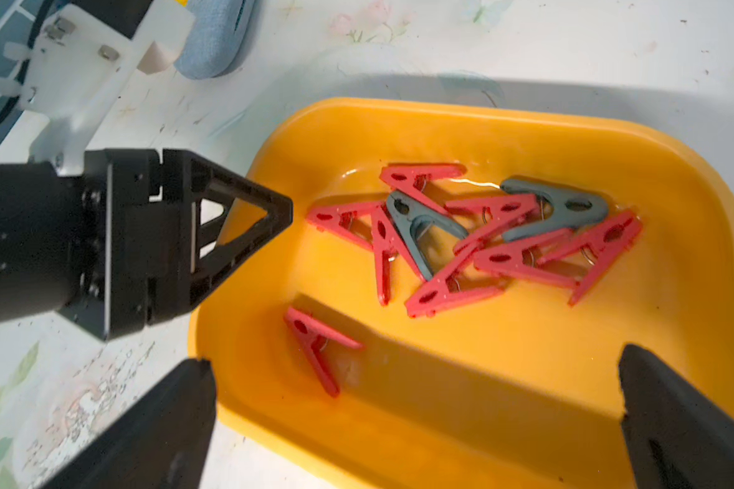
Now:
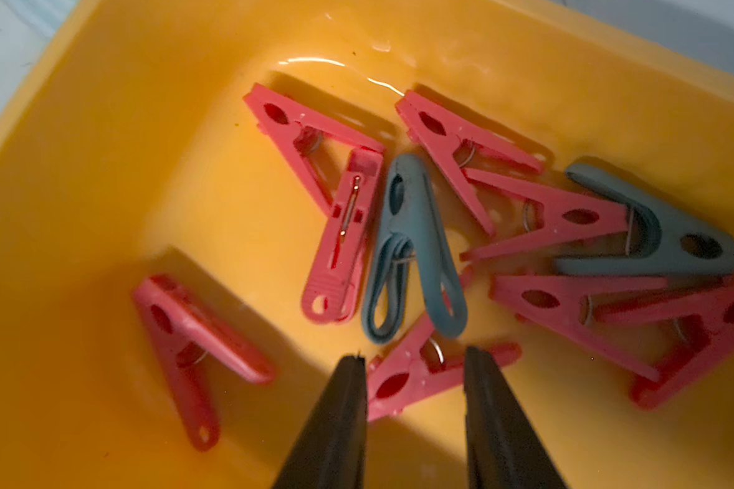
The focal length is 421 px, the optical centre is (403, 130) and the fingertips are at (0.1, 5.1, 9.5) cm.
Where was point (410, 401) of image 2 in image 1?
[438, 307]
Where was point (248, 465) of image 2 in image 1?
[360, 403]
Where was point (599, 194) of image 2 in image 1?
[518, 192]
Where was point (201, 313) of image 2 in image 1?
[320, 320]
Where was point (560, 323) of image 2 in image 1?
[514, 268]
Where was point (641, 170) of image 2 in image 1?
[540, 174]
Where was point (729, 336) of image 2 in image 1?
[610, 249]
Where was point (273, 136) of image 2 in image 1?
[326, 228]
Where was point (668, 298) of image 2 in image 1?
[570, 238]
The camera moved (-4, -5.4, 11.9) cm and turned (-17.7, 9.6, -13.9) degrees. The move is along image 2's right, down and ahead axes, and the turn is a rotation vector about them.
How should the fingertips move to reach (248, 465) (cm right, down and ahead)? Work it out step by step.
In image 1: (360, 403)
Lens distortion: small
Without the rotation = (360, 403) rotated by (17.7, -9.6, 13.9) degrees = (253, 229)
Shift in y = 229 - 465 = -236 px
Pixels from centre = 229 - 130 = 99 px
Depth = (focal length * move down - pixels from centre * move ahead) / shift = (421 * (-5.4) - 99 * 11.9) / (-236) = (-2273.4 - 1178.1) / (-236) = -3451.5 / (-236) = 14.6 cm
Right of the camera ≈ -5.4 cm
Down from the camera ≈ 10.9 cm
Offset = (right, down, depth) - fingertips = (-5.4, 10.9, 14.6) - (0.1, 5.1, 9.5) = (-5.5, 5.8, 5.1) cm
Between the fingers? no
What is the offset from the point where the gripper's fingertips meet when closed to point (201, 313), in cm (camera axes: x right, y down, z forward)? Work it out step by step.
In image 1: (320, 320)
Lens distortion: small
Without the rotation = (320, 320) rotated by (17.7, -9.6, 13.9) degrees = (226, 153)
Shift in y = 153 - 313 = -160 px
Pixels from centre = 153 - 130 = 23 px
Depth = (focal length * move down - pixels from centre * move ahead) / shift = (421 * (-5.4) - 23 * 11.9) / (-160) = (-2273.4 - 273.7) / (-160) = -2547.1 / (-160) = 15.9 cm
Right of the camera ≈ -7.7 cm
Down from the camera ≈ 6.5 cm
Offset = (right, down, depth) - fingertips = (-7.7, 6.5, 15.9) - (0.1, 5.1, 9.5) = (-7.8, 1.4, 6.4) cm
Between the fingers? no
